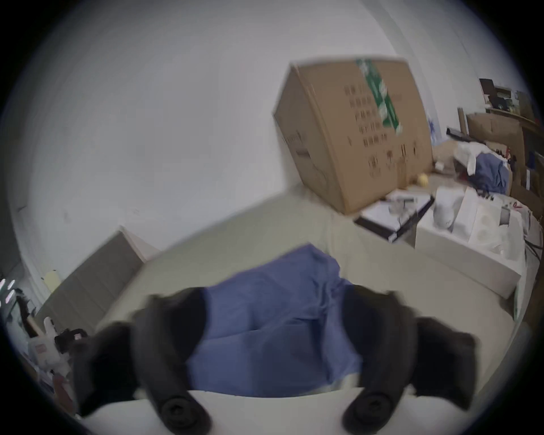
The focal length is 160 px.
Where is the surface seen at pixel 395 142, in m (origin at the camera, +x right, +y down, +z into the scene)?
(0.437, -0.265, 0.417)

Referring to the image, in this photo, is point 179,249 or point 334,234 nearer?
point 334,234

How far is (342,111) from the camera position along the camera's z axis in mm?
381

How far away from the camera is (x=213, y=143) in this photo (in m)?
0.93

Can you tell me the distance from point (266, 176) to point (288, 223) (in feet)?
1.65

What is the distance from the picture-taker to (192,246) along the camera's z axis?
3.015 ft

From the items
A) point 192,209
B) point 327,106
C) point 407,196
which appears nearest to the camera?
point 327,106

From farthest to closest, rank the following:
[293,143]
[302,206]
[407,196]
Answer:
1. [293,143]
2. [302,206]
3. [407,196]

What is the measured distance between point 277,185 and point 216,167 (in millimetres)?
431

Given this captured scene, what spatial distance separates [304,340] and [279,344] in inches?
1.81

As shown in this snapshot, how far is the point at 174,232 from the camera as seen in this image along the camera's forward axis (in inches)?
44.57

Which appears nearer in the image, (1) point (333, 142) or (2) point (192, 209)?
(1) point (333, 142)

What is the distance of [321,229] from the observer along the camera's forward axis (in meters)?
0.52

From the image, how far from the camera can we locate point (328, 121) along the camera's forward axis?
1.296ft

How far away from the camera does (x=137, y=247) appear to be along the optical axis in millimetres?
1106

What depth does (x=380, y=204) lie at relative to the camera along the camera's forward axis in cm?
46.3

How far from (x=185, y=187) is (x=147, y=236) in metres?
0.61

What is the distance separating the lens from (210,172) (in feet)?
3.28

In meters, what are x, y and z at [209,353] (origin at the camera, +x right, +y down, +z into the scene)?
(-0.132, 0.290, 0.248)

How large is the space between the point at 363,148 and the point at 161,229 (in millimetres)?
1408

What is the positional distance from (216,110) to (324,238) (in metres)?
0.98

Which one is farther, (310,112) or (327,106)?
(310,112)

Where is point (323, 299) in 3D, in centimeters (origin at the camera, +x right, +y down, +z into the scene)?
(10.1, 16.0, 27.9)
